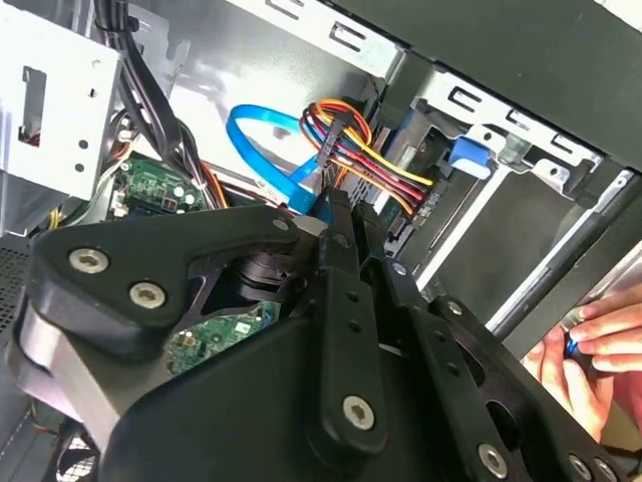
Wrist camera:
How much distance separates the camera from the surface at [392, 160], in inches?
7.4 inches
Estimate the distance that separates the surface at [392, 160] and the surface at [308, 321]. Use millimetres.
122 millimetres
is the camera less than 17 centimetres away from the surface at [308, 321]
yes
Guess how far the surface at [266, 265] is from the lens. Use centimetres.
10.8 centimetres
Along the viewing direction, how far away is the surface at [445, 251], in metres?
0.192 metres
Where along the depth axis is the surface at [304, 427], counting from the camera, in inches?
2.5 inches
